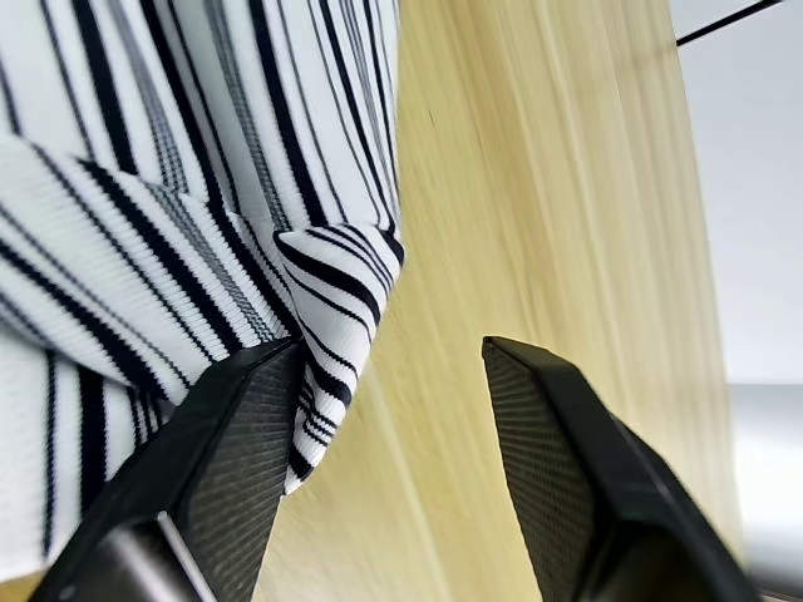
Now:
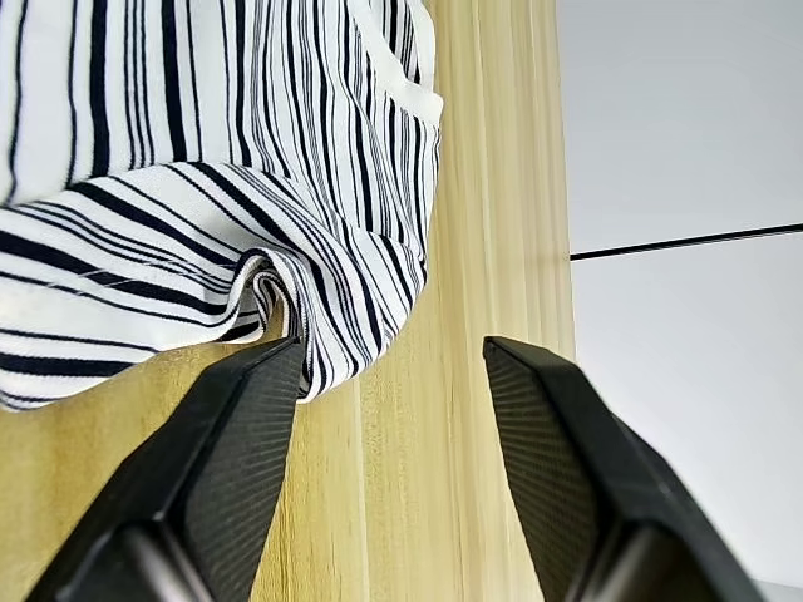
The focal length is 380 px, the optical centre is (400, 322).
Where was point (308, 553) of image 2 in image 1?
[338, 555]
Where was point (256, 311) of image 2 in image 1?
moved
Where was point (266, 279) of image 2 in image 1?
moved
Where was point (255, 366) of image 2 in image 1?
on the gripper
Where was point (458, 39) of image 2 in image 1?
out of view
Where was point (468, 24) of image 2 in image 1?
out of view
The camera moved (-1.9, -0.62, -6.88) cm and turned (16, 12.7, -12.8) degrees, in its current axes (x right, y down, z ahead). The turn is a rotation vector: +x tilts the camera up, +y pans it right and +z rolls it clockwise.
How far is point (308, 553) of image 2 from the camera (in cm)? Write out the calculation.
Same point in image 1: (338, 555)
Lens distortion: small
Without the rotation = (338, 555) rotated by (-16, -12.7, 12.8) degrees = (130, 731)
Parallax in x = 130 - 308 = -178 px
Pixels from centre = 130 - 400 = -270 px
Depth = (focal length × move right - pixels from centre × move ahead) / parallax = (380 × (-1.9) - (-270) × (-6.88)) / (-178) = (-722 - 1857.6) / (-178) = -2579.6 / (-178) = 14.5 cm
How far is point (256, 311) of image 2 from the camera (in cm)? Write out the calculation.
Same point in image 1: it moved, so can't triangulate
Estimated depth ≈ 11.8 cm
